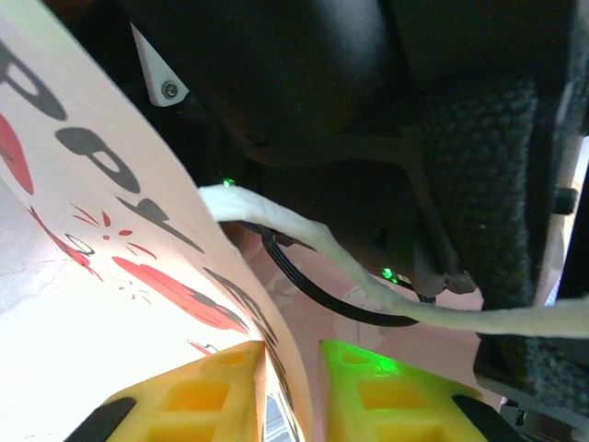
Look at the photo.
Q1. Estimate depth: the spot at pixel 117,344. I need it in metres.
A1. 0.292 m

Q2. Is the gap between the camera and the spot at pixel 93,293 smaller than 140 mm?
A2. no

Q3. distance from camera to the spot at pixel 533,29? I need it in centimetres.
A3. 3.9 cm

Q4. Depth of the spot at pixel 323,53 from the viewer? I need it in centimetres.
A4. 4.6 cm

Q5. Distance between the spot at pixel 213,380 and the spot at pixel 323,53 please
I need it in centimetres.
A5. 6.1 cm

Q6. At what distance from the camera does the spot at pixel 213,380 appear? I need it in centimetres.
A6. 7.0 cm

